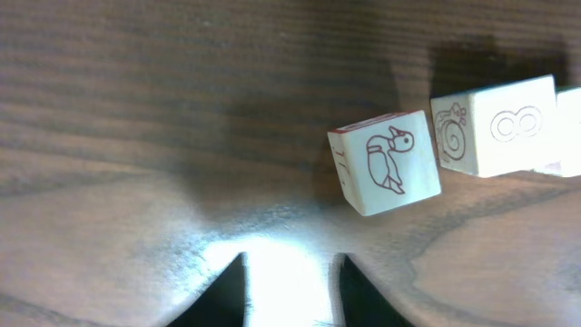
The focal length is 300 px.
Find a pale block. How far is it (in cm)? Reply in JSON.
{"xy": [495, 122], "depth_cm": 10.1}
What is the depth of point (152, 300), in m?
0.13
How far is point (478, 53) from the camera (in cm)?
12.8
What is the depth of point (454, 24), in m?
0.12
